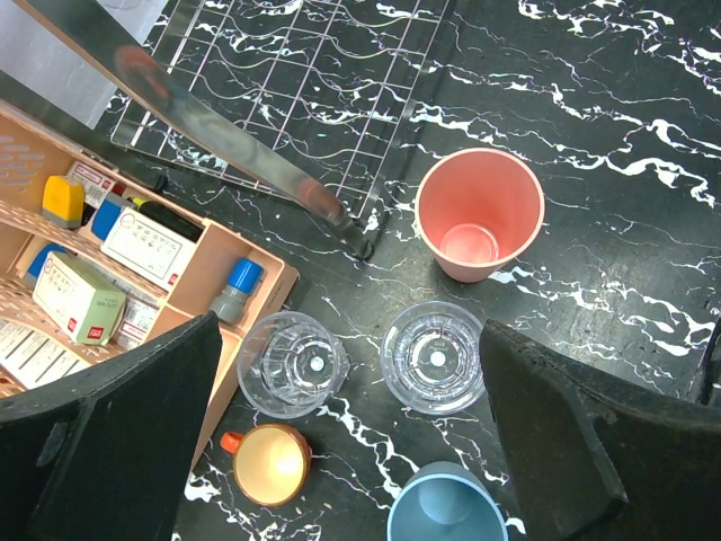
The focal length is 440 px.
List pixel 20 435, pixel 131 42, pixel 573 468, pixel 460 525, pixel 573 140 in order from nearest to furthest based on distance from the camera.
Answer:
pixel 20 435 < pixel 573 468 < pixel 131 42 < pixel 460 525 < pixel 573 140

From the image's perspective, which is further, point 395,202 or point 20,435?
point 395,202

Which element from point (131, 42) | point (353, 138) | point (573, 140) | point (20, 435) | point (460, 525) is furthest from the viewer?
point (353, 138)

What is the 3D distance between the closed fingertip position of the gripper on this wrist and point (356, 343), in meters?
0.286

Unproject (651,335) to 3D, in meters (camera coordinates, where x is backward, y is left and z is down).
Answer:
(-0.381, -0.261, 0.054)

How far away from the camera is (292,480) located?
0.365 meters

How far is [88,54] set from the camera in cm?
17.8

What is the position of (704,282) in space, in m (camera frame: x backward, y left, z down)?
(-0.381, -0.308, 0.008)

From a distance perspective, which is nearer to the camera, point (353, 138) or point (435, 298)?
point (435, 298)

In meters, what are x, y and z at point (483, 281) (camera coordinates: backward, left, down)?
(-0.419, -0.125, 0.007)

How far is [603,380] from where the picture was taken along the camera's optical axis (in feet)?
0.299

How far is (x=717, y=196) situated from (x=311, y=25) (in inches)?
17.99

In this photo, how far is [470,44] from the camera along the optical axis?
47.3cm

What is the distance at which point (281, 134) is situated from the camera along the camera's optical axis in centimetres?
49.6

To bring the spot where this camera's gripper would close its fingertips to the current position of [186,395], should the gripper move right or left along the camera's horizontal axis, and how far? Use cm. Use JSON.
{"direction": "left", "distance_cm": 4.4}

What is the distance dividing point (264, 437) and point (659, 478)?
356 millimetres

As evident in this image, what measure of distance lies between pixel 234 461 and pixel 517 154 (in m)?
0.389

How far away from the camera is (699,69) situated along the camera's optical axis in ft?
1.374

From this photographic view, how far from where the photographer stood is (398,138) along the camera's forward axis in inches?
18.39

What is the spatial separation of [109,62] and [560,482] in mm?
218

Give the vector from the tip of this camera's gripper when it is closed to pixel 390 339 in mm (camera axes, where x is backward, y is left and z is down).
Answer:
(-208, -33, 35)

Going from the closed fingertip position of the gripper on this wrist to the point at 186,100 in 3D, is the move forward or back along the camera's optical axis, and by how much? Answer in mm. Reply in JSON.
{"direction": "forward", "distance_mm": 77}

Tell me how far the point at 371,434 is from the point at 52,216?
0.435 meters

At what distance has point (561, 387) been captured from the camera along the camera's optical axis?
0.089m

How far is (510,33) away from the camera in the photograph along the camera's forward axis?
0.466 metres

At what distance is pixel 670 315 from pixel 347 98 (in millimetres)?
381
